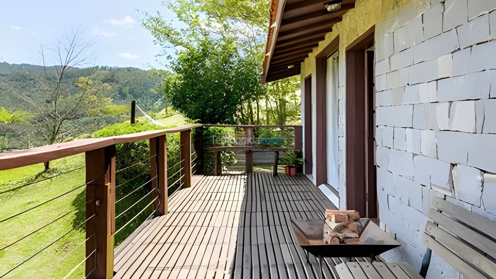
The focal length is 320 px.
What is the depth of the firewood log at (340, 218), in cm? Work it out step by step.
Edges: (331, 217), (348, 217)
True size ≈ 11.5 cm
Apparent size = 348 − 331 = 17 px
Depth = focal length × true size / apparent size = 320 × 11.5 / 17 = 216.5 cm
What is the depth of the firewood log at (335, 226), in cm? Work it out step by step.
Edges: (325, 222), (346, 227)
True size ≈ 14.1 cm
Apparent size = √((346 − 325)² + (227 − 222)²) = 22 px
Depth = focal length × true size / apparent size = 320 × 14.1 / 22 = 205.1 cm
